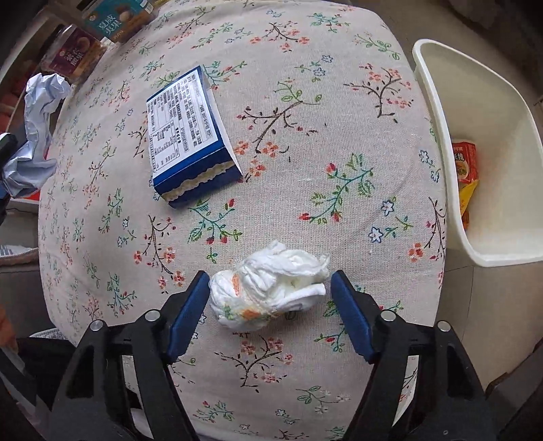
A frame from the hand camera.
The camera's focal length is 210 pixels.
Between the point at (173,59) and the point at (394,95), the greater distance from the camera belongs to the point at (173,59).
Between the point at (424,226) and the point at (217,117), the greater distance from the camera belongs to the point at (217,117).
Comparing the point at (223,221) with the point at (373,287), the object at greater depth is the point at (223,221).
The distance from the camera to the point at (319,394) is 4.4 inches.
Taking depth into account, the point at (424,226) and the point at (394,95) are 3.8 inches apart.
